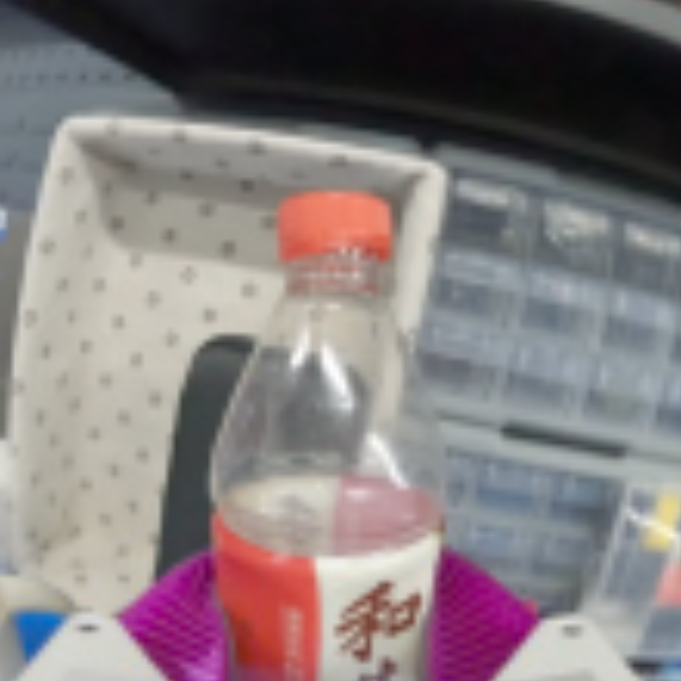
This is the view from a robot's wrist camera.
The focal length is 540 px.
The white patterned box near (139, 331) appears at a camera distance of 0.387 meters.
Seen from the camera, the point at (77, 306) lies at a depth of 0.365 meters.
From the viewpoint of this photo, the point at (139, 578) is 0.386 meters away.
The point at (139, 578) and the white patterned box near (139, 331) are 0.201 meters apart.
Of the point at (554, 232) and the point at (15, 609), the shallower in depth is the point at (15, 609).
